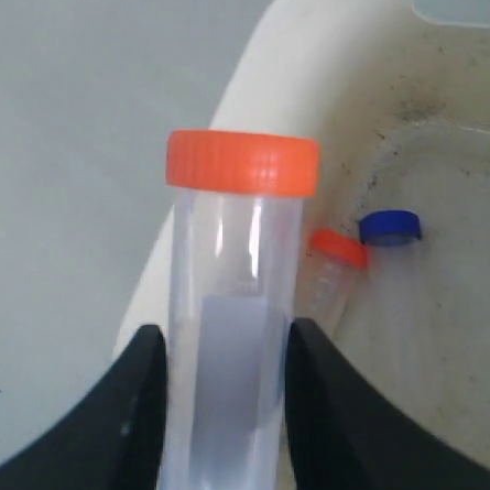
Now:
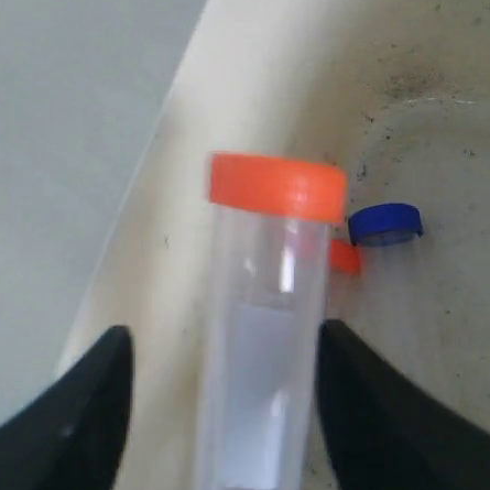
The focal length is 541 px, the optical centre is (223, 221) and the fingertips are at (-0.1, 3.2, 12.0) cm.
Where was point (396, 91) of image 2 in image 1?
[406, 114]
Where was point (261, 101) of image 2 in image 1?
[292, 114]
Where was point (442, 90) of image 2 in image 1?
[444, 117]
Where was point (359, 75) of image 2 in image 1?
[373, 98]
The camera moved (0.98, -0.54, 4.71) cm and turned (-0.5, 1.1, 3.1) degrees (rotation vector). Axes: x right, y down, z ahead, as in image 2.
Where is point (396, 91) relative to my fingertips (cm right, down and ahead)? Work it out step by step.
Match in image 1: (406, 114)
Lens distortion: small, but the point shifts too little to triangulate reliably
Estimated depth ≈ 29.8 cm
Right of the camera = (x − centre x) × depth / focal length = (396 − 223) × 29.8 / 541 = 9.5 cm
Down from the camera = (y − centre y) × depth / focal length = (91 − 221) × 29.8 / 541 = -7.2 cm
Offset = (right, down, depth) − fingertips = (9.5, -7.2, 29.8) − (-0.1, 3.2, 12.0) = (9.6, -10.4, 17.8) cm
If I closed now, would that point be between the fingertips? no
